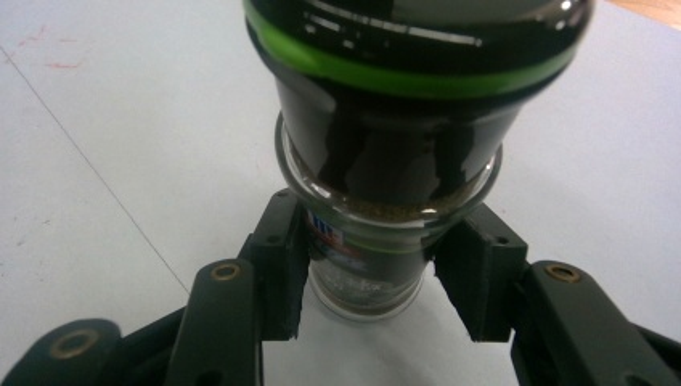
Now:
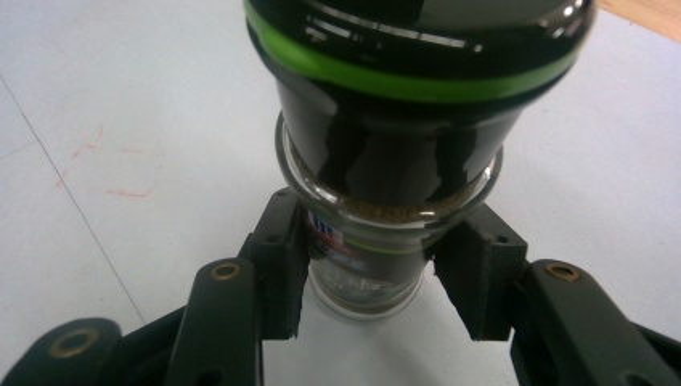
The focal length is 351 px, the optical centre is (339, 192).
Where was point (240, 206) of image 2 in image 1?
[149, 71]
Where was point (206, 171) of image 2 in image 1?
[126, 51]
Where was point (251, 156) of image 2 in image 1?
[162, 42]
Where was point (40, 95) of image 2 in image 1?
out of view
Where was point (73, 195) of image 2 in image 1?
[18, 68]
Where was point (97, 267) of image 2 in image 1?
[35, 109]
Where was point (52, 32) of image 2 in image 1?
out of view
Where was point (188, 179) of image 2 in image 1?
[111, 56]
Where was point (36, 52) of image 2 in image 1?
out of view
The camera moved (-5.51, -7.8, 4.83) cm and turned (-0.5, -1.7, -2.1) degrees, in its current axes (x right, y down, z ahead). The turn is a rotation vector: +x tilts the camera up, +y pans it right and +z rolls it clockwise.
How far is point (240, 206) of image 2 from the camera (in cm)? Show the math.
In image 1: (149, 71)
Lens distortion: small
Without the rotation = (149, 71) rotated by (0.5, 1.7, 2.1) degrees = (166, 63)
Parallax in y = 63 - 206 = -143 px
Pixels from centre = 63 - 192 = -129 px
Depth = (focal length × move down - pixels from centre × move ahead) / parallax = (351 × (-7.8) - (-129) × 4.83) / (-143) = (-2737.8 - (-623.07)) / (-143) = -2114.73 / (-143) = 14.8 cm
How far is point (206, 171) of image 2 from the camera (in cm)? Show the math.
In image 1: (126, 51)
Lens distortion: small
Without the rotation = (126, 51) rotated by (0.5, 1.7, 2.1) degrees = (145, 42)
Parallax in y = 42 - 171 = -129 px
Pixels from centre = 42 - 192 = -150 px
Depth = (focal length × move down - pixels from centre × move ahead) / parallax = (351 × (-7.8) - (-150) × 4.83) / (-129) = (-2737.8 - (-724.5)) / (-129) = -2013.3 / (-129) = 15.6 cm
